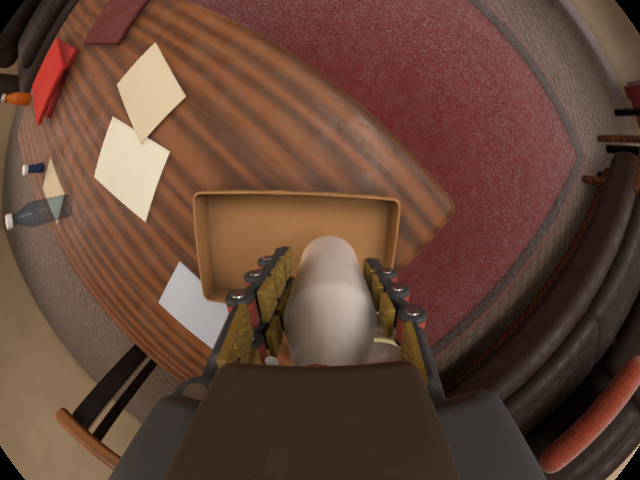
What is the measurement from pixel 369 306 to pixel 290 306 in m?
0.046

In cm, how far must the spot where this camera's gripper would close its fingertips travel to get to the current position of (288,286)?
3.1

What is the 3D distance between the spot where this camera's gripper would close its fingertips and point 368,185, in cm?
21.7

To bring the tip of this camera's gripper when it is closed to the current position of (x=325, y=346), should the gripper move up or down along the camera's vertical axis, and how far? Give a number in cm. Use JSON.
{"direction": "down", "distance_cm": 1.7}

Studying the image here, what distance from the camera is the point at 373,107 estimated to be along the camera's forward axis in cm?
66.4

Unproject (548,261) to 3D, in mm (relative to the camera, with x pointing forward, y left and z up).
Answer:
(803, -1247, -117)

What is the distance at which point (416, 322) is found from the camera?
9.4 centimetres

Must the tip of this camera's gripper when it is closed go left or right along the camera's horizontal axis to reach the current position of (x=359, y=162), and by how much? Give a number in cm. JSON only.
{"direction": "right", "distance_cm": 5.3}

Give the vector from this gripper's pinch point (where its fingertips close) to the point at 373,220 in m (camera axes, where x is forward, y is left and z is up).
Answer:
(0.182, -0.076, 0.060)

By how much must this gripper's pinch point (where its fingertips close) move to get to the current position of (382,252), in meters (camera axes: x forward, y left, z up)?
(0.194, -0.094, 0.010)

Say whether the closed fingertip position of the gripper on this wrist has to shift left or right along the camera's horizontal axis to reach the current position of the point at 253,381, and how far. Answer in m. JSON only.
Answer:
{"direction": "left", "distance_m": 0.016}

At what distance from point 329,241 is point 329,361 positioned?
13.9 cm

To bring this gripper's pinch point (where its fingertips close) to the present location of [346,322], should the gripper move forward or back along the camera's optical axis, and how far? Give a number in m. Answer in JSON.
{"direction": "back", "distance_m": 0.059}

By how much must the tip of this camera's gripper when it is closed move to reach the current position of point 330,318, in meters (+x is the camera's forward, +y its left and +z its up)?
(-0.058, 0.001, -0.008)

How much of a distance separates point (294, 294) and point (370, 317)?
4.7 centimetres

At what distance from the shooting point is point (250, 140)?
324 mm

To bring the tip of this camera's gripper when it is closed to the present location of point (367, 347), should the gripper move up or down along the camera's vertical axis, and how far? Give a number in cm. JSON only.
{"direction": "down", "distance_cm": 2.3}

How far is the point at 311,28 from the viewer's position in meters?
0.581

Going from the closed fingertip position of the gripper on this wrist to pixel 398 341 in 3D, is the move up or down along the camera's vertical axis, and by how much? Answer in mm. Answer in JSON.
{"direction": "down", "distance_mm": 21}

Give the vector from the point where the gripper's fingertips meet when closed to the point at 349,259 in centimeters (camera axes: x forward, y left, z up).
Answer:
(1.5, -1.7, 1.5)
